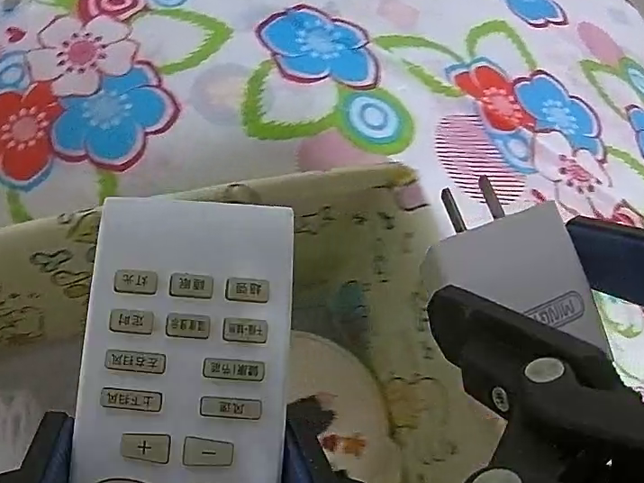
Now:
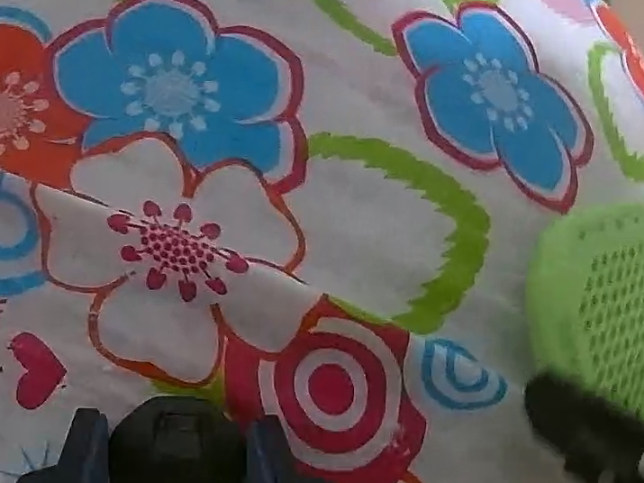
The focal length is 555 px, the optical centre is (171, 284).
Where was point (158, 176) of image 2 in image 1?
[563, 146]
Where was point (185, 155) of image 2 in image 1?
[569, 141]
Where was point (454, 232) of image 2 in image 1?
out of view
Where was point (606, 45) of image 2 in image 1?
out of view
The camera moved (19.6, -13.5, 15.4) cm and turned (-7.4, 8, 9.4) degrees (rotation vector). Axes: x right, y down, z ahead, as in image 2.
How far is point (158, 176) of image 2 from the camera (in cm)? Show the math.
Same point in image 1: (563, 146)
Lens distortion: too large to triangulate
Depth by eye ≈ 14.5 cm
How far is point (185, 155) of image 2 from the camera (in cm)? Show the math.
Same point in image 1: (569, 141)
Lens distortion: too large to triangulate
Depth by eye ≈ 14.7 cm
